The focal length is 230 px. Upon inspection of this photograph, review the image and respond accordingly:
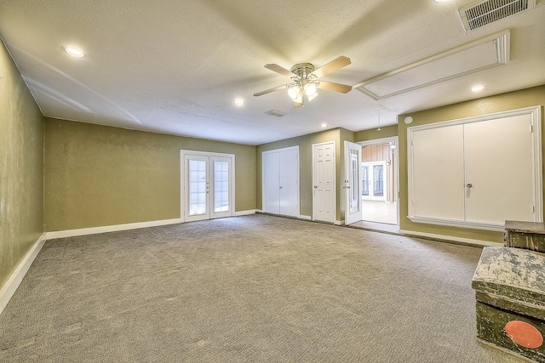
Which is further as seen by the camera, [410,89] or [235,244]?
[235,244]

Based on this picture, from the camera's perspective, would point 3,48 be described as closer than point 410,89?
Yes

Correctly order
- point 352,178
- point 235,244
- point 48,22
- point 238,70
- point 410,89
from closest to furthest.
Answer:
point 48,22, point 238,70, point 410,89, point 235,244, point 352,178

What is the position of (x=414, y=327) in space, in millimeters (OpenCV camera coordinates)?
(1079, 1114, 1743)

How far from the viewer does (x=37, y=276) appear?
273 centimetres

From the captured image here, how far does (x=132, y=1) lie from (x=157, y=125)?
3.95m

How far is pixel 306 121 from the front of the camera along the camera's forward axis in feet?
17.3

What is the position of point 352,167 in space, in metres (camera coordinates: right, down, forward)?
(2.17, -0.39, 6.24)

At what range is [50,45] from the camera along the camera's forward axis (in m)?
2.26

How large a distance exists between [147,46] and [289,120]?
3227 mm

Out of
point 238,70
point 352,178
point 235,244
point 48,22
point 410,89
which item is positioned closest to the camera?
point 48,22

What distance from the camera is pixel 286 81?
312 centimetres

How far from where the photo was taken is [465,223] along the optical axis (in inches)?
156

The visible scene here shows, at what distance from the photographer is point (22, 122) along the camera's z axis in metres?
3.01

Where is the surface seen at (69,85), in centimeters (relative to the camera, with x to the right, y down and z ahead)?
(-282, -134, 318)

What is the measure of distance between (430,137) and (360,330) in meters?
4.01

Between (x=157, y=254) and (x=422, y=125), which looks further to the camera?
(x=422, y=125)

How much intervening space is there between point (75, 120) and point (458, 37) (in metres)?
6.62

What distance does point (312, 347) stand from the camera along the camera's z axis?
1543mm

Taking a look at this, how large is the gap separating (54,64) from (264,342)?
11.8ft

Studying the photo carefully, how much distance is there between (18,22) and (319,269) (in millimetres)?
3800

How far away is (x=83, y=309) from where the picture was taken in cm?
204

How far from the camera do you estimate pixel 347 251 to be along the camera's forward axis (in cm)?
362
